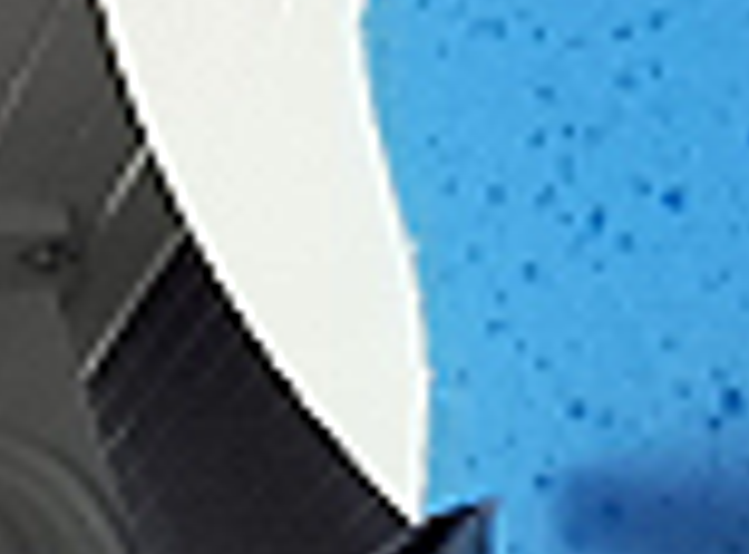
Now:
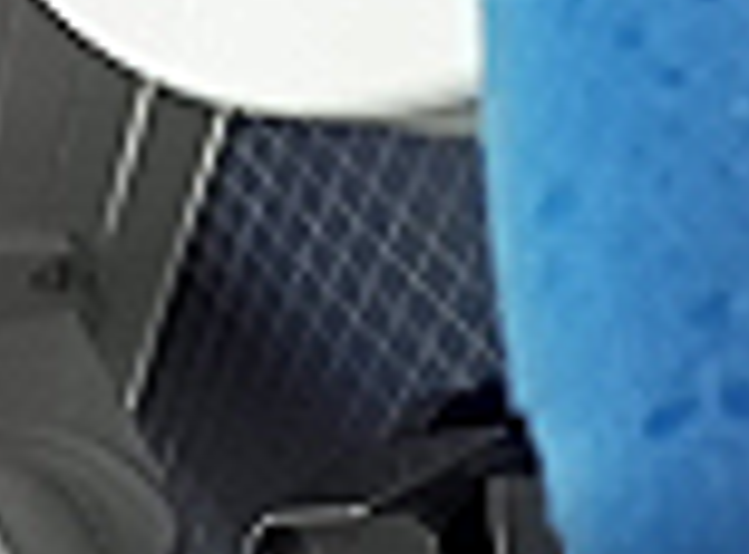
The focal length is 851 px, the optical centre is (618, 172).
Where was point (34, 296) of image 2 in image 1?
[16, 272]
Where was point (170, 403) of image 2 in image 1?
[132, 382]
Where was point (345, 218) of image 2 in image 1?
hidden
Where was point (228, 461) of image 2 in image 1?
[184, 464]
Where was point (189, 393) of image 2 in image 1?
[156, 380]
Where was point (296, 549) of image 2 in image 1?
out of view
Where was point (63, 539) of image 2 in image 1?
out of view
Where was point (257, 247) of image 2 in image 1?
hidden
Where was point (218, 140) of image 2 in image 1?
hidden
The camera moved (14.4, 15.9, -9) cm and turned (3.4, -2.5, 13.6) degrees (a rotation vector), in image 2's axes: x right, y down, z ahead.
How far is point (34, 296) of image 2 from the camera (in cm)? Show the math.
In image 1: (16, 272)
Lens distortion: small
Without the rotation = (16, 272) rotated by (-3.4, 2.5, -13.6) degrees = (107, 453)
Shift in y = 453 − 296 = 157 px
Pixels from centre = 453 − 172 = 281 px
Depth = (focal length × move down − pixels from centre × move ahead) / shift = (851 × 15.9 − 281 × (-9)) / 157 = (13530.9 − (-2529)) / 157 = 16059.9 / 157 = 102.3 cm
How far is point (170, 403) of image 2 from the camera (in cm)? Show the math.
In image 1: (132, 382)
Lens distortion: small
Without the rotation = (132, 382) rotated by (-3.4, 2.5, -13.6) degrees = (239, 535)
Shift in y = 535 − 403 = 132 px
Pixels from centre = 535 − 172 = 363 px
Depth = (focal length × move down − pixels from centre × move ahead) / shift = (851 × 15.9 − 363 × (-9)) / 132 = (13530.9 − (-3267)) / 132 = 16797.9 / 132 = 127.3 cm
